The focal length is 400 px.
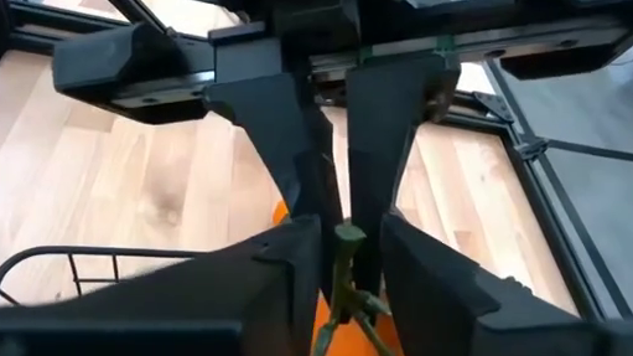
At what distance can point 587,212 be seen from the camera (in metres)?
2.025

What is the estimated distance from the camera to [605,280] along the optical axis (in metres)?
1.769

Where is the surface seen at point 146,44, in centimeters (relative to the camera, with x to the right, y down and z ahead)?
(-5.7, -4.5, 13.0)

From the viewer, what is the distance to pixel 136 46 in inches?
5.01

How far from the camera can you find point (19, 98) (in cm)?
44.7

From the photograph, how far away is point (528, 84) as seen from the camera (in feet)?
8.690

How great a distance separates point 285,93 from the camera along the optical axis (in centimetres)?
12.6

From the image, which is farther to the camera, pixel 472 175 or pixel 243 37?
pixel 472 175

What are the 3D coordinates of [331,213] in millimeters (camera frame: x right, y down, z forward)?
(5, 12, 131)

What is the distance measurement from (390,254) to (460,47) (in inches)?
2.66

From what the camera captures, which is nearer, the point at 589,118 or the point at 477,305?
the point at 477,305

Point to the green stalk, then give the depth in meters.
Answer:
(347, 249), 0.124 meters

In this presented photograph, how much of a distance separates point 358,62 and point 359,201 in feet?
0.148

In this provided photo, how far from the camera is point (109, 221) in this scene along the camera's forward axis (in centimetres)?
39.5

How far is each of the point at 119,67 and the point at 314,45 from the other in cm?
6.3

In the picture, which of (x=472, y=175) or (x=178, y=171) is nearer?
(x=178, y=171)

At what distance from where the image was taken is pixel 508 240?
539mm
